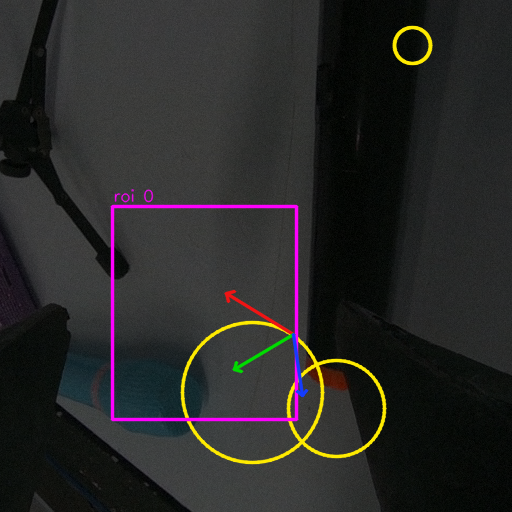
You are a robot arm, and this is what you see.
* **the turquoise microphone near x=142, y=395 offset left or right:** left by 3.5cm
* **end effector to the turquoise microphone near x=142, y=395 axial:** 2.6cm
